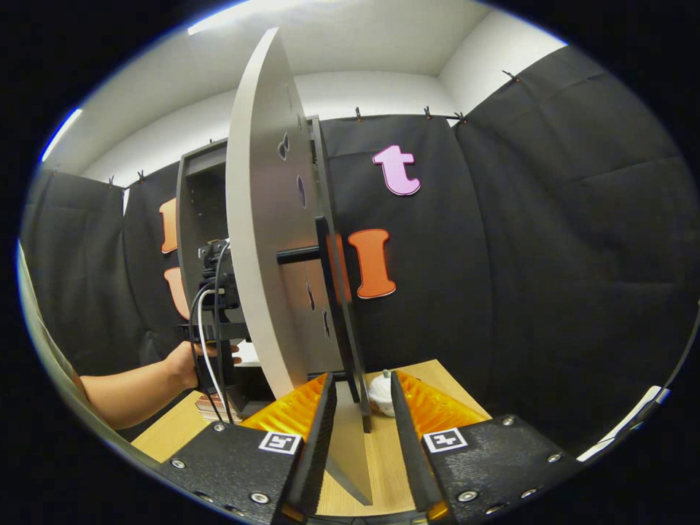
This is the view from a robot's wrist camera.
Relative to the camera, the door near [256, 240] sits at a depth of 109 mm.
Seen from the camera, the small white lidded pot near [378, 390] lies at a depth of 515 mm.
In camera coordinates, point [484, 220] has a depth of 974 mm.
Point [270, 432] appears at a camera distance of 63 mm.
